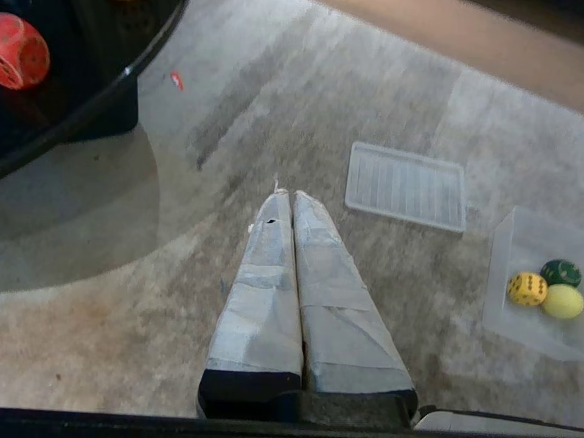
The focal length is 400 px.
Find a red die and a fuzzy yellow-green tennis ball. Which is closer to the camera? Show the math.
Red die: at (7, 46), depth ≈ 35.3 cm
Fuzzy yellow-green tennis ball: at (564, 302), depth ≈ 74.2 cm
Comparison: 35.3 < 74.2
Answer: red die
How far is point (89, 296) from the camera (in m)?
0.745
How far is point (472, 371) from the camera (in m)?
0.730
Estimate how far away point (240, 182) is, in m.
0.887
